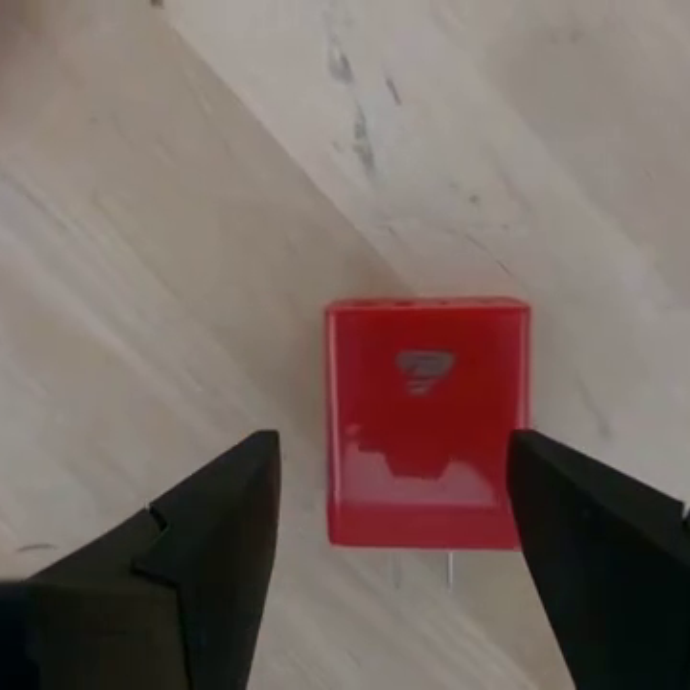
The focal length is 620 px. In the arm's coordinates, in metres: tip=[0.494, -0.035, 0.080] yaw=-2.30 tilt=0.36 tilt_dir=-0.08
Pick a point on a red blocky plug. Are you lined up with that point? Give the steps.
Red blocky plug: at (430, 422)
Going straight down, the gripper lands at: (408, 423)
Gap right in the image ≈ 0.004 m
Gap up in the image ≈ 0.000 m
Image right, in the arm's axes = (cos(yaw), sin(yaw)) = (cos(-2.30), sin(-2.30)) = (-0.666, -0.746)
Image up, in the arm's axes = (-sin(yaw), cos(yaw)) = (0.746, -0.666)
Move = gap right × image right + gap up × image up = 0.004 × (-0.666, -0.746) + 0.000 × (0.746, -0.666) = (-0.003, -0.003) m
Goal = tip + move = (0.494, -0.035) + (-0.003, -0.003) = (0.491, -0.038) m
Length of the move = √((-0.003)² + (-0.003)²) = 0.004 m
Lined up (within 0.02 m)? 0.004 < 0.02, so yes
